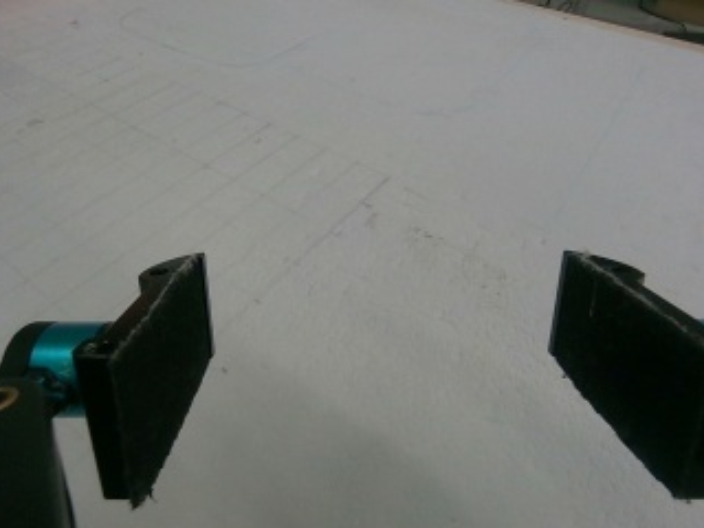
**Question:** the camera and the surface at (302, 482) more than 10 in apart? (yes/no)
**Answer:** no

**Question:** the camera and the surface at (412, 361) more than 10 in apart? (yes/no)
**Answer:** no

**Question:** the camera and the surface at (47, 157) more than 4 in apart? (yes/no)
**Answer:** yes

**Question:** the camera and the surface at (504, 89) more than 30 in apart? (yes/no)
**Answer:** no

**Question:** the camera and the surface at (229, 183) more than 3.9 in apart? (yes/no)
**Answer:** yes

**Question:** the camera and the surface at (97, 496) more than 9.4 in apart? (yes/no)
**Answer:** no

